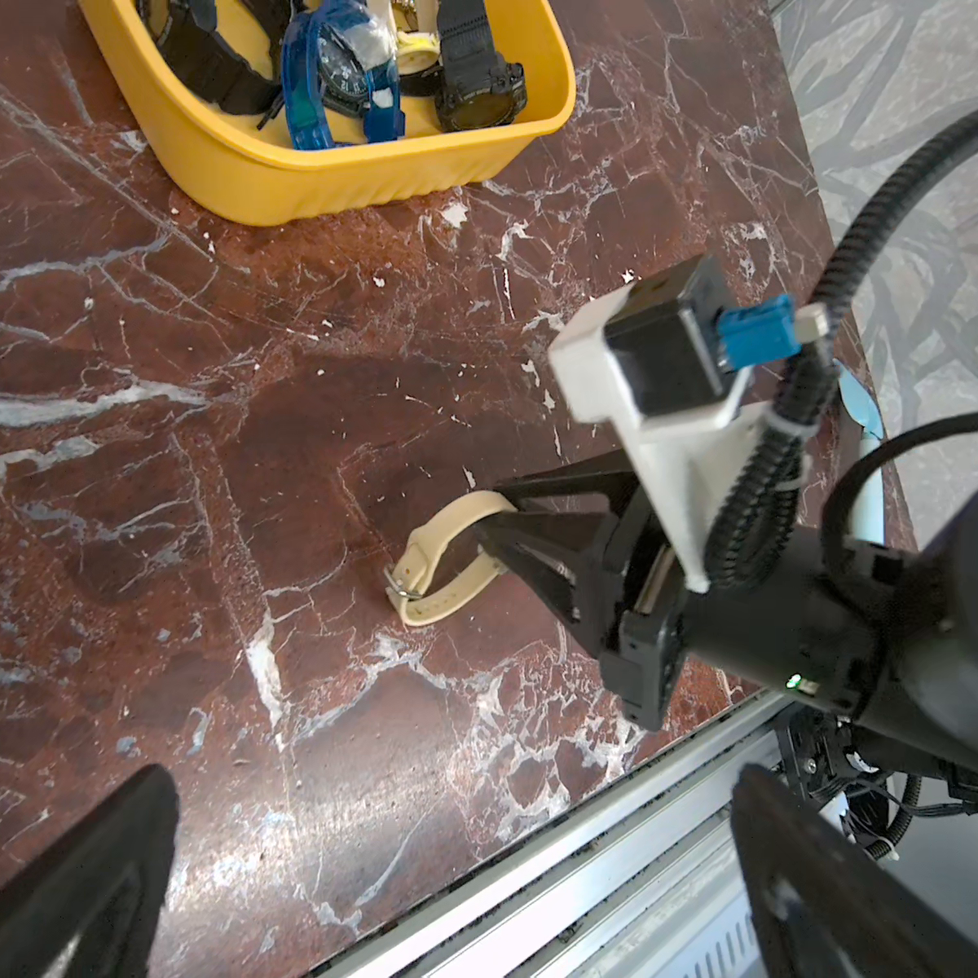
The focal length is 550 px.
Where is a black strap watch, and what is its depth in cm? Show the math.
Position in the image: (481, 99)
Edge pixels: (441, 65), (522, 65)
Apparent size = 522 - 441 = 81 px
Real size ≈ 4.6 cm
Distance = focal length × real size / apparent size = 550 × 4.6 / 81 = 31.2 cm
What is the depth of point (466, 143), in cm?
26.8
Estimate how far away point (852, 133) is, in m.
0.681
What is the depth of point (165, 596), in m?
0.221
